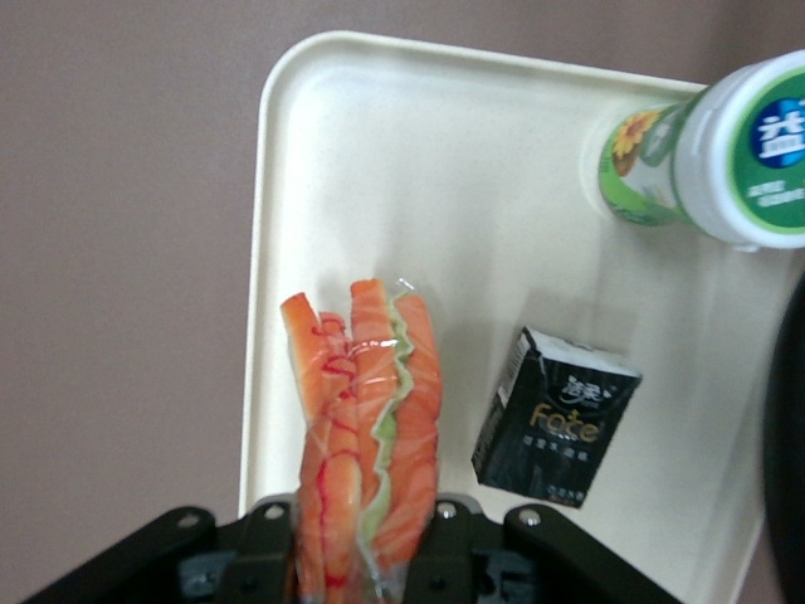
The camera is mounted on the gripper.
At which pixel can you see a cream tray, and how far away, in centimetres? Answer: 414,164, 21.2 cm
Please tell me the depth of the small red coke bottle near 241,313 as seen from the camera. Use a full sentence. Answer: I can't spot any small red coke bottle.
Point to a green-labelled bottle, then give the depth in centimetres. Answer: 710,159, 13.5 cm
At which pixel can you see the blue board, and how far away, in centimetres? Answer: This photo doesn't show any blue board.
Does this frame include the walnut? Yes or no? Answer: no
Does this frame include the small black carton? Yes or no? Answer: yes
